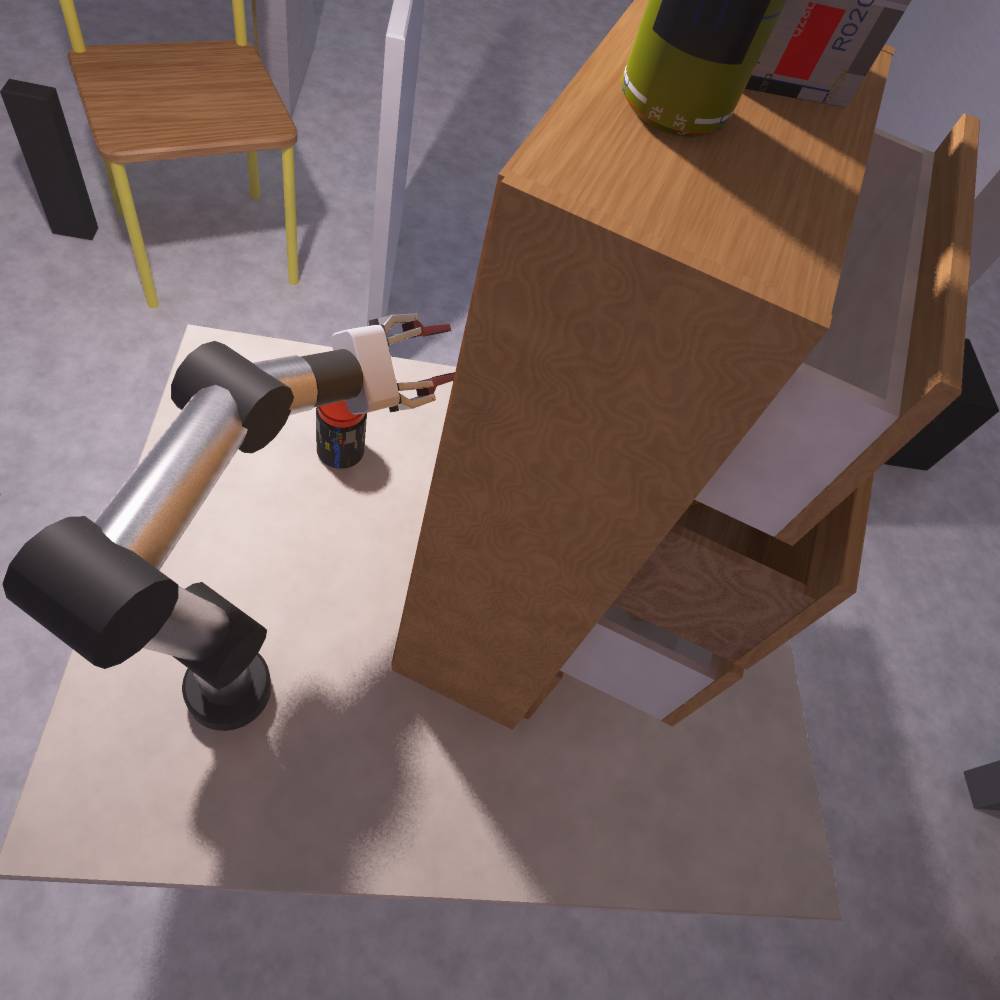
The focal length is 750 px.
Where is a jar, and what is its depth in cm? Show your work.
Location: (339, 435)
Edges: (316, 434), (365, 434)
Apparent size = 365 − 316 = 49 px
Physical size ≈ 6.4 cm
Depth = focal length × physical size / apparent size = 750 × 6.4 / 49 = 98.0 cm
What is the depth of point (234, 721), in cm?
81.1
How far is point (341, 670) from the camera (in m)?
0.90
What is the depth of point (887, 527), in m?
2.10
